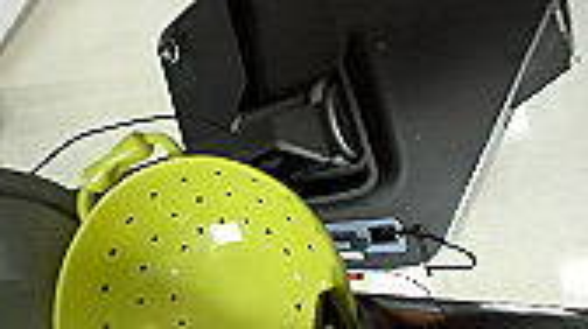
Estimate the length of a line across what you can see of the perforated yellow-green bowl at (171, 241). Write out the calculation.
Real size ≈ 12.1 cm
Edges: (75, 241), (327, 241)
Apparent size = 327 - 75 = 252 px
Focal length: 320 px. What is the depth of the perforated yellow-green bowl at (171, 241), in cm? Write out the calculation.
Distance from the camera = focal length * real size / apparent size = 320 * 12.1 / 252 = 15.4 cm
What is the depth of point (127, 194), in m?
0.153
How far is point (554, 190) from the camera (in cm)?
61.4
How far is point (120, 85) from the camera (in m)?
1.217
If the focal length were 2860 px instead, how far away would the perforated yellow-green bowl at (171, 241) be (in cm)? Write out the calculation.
Distance from the camera = focal length * real size / apparent size = 2860 * 12.1 / 252 = 137.3 cm
